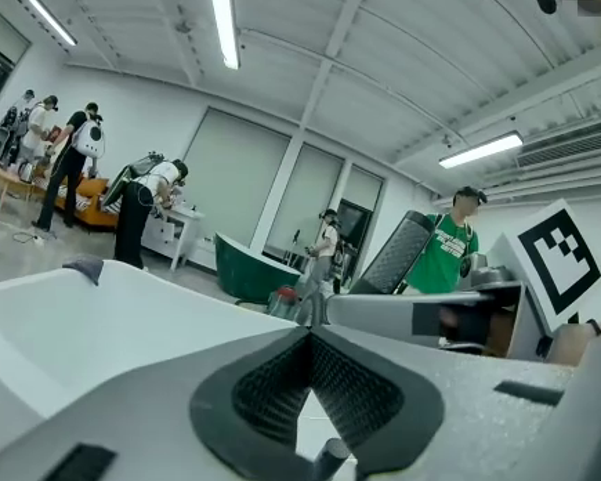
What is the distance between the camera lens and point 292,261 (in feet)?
11.38

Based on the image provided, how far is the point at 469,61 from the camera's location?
1.17 meters

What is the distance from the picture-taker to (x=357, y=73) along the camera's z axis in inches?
66.50

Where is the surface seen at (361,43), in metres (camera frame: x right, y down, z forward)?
(0.593, -1.921, 1.501)

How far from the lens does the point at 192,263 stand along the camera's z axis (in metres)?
3.00

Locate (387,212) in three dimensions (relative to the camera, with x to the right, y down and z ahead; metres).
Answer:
(1.575, -0.502, 3.581)

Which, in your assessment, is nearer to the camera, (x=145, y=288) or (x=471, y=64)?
(x=145, y=288)

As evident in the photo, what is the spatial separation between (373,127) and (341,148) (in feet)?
2.42

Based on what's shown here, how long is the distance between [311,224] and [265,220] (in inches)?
30.34

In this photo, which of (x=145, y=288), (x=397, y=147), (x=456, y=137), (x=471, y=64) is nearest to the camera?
(x=145, y=288)

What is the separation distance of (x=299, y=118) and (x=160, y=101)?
2479mm

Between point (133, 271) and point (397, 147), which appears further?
point (397, 147)

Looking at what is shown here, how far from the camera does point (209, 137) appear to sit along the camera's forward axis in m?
3.10

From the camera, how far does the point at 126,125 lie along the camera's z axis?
2697 mm

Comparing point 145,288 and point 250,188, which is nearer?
point 145,288

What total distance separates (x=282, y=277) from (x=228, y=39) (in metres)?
2.80

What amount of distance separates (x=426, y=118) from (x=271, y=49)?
2098mm

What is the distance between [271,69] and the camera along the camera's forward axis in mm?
2267

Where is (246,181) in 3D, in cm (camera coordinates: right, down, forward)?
(-88.1, -95.1, 325.7)

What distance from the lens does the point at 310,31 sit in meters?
1.52

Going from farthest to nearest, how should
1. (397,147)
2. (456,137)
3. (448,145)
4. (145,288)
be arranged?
(397,147) → (448,145) → (456,137) → (145,288)

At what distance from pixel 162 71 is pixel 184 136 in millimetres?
1353

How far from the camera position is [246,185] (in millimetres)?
3260
